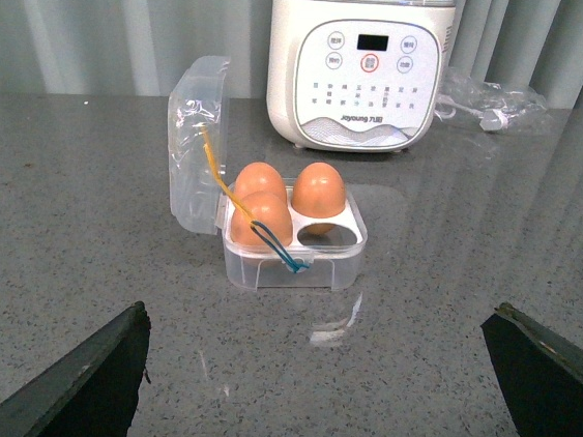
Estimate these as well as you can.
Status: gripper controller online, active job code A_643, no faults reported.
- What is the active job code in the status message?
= The active job code is A_643.
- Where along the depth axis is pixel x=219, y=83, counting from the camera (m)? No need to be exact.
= 0.23
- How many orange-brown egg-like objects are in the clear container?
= Three
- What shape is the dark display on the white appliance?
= Rectangular
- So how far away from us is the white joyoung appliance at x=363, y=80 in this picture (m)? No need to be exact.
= 0.44
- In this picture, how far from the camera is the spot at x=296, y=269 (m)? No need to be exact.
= 0.27
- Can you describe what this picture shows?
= A clear plastic container with its lid open holds brownish-orange egg-like objects on a dark speckled surface, with a white appliance and a clear plastic bag behind it and dark gripper jaws at the edges.
